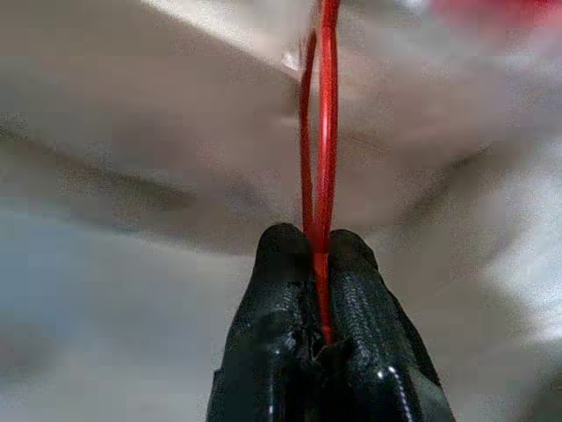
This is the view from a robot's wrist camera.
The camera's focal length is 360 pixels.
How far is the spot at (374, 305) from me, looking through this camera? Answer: around 0.064 m
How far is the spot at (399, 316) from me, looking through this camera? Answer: around 0.065 m
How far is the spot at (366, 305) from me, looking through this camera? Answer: around 0.063 m
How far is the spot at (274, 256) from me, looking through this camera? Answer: around 0.073 m
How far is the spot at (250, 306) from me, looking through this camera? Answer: around 0.065 m
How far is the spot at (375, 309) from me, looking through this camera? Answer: around 0.063 m
